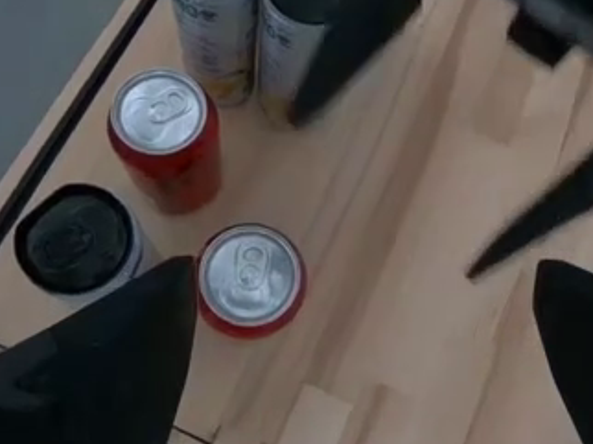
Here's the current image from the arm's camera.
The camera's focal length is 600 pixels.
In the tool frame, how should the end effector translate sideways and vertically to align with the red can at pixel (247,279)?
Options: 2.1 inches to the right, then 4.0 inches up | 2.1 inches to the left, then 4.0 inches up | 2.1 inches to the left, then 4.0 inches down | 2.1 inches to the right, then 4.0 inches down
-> 2.1 inches to the left, then 4.0 inches down
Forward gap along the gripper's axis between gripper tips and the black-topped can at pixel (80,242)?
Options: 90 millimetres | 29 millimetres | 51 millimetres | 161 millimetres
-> 161 millimetres
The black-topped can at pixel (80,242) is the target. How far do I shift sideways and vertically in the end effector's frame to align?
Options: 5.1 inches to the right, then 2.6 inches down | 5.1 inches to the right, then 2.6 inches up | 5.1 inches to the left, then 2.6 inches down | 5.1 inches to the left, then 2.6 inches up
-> 5.1 inches to the left, then 2.6 inches down
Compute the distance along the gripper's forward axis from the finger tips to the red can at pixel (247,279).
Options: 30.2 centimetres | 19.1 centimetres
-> 19.1 centimetres
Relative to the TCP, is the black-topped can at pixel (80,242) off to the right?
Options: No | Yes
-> No
